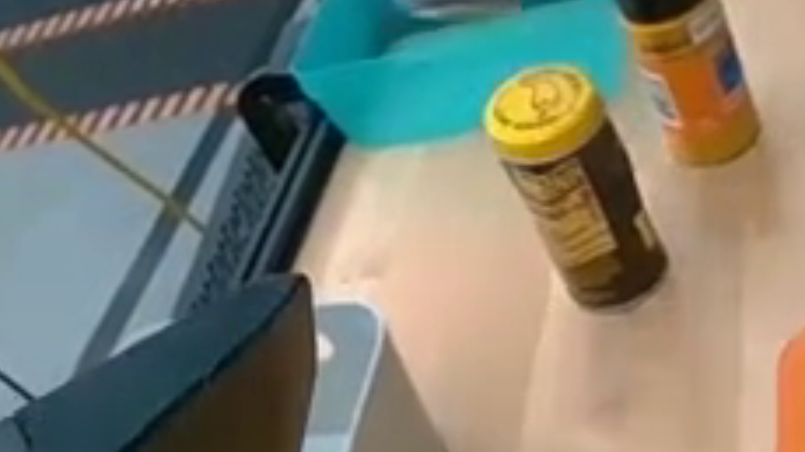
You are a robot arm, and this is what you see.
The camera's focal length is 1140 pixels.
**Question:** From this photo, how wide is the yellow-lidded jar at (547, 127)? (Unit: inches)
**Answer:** 1.7 inches.

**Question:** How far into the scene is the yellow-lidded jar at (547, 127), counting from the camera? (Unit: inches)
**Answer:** 17.9 inches.

